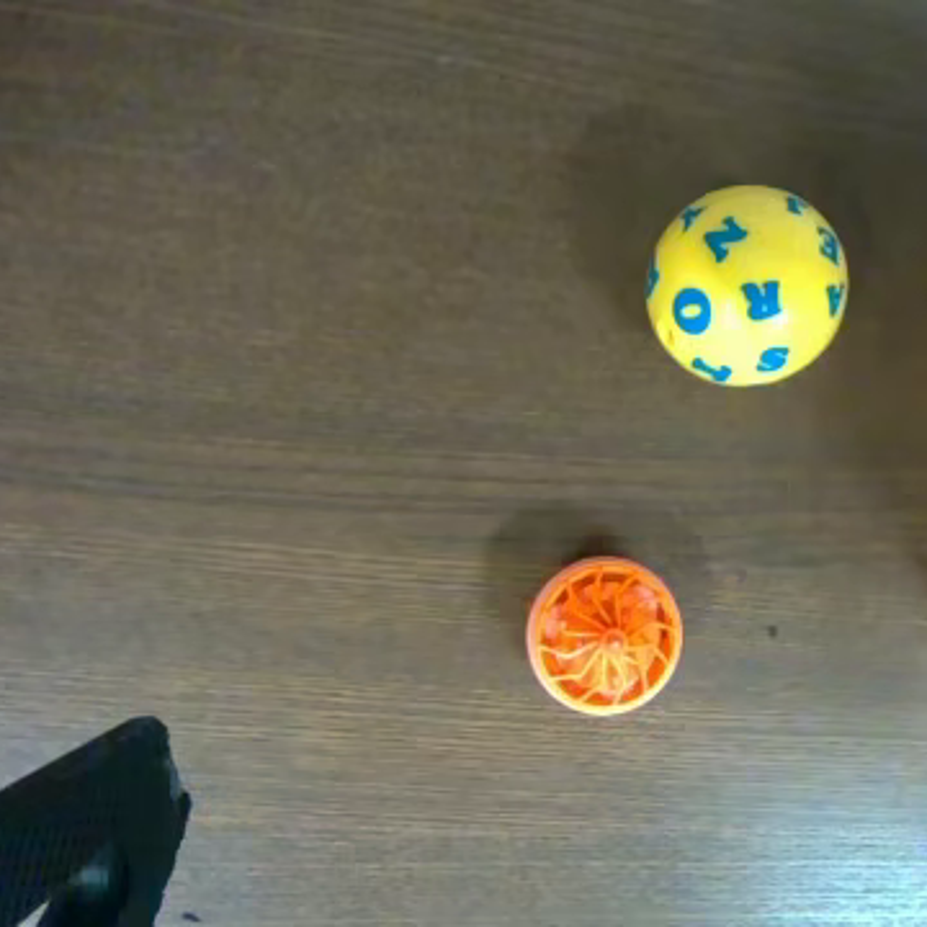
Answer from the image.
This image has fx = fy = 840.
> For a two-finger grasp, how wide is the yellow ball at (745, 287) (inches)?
2.4 in.
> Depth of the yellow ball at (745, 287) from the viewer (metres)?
0.252 m.
